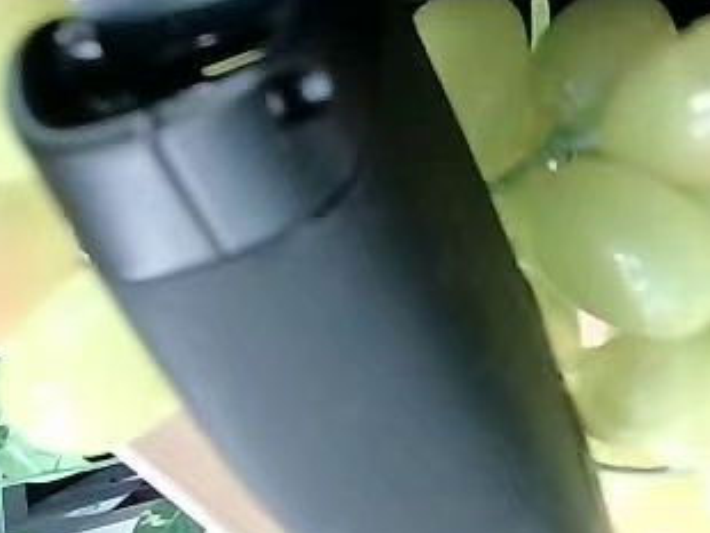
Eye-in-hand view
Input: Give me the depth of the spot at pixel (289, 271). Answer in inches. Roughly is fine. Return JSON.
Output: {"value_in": 2}
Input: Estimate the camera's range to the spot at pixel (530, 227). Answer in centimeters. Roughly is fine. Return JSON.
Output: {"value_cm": 8}
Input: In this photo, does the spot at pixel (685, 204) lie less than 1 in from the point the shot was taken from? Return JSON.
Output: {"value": false}
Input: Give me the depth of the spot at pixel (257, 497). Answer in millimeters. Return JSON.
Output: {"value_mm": 68}
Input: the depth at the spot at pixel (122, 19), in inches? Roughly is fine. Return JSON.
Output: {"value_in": 2}
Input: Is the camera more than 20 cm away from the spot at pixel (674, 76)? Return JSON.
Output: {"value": false}
